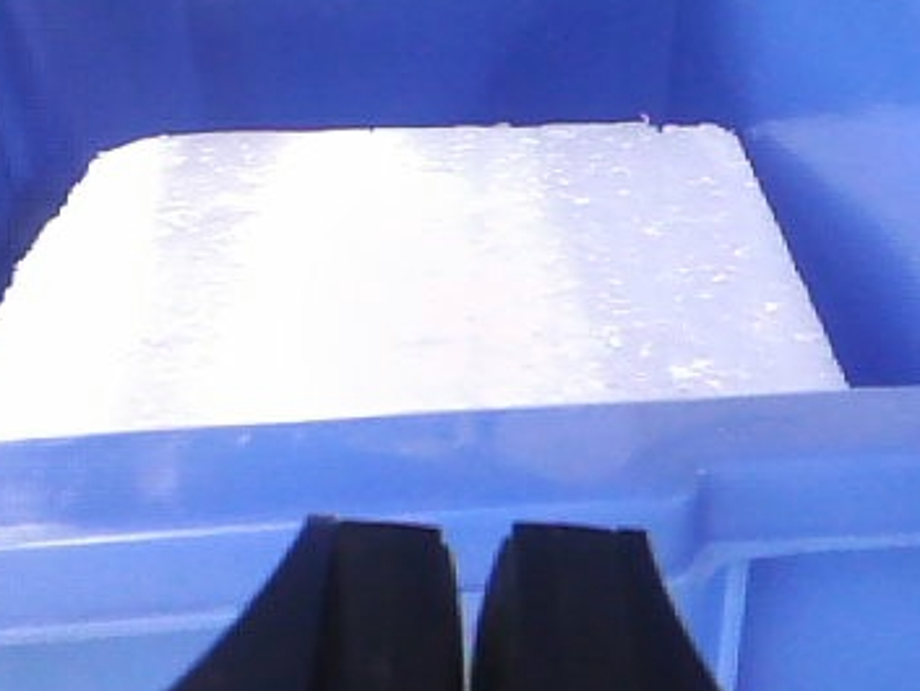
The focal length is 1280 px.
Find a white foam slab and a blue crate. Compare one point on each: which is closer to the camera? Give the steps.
White foam slab: at (387, 280), depth ≈ 39.8 cm
Blue crate: at (493, 491), depth ≈ 15.7 cm
Comparison: 15.7 < 39.8
Closer: blue crate
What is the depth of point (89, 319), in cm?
38.5
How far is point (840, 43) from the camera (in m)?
0.39
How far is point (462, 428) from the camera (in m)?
0.17
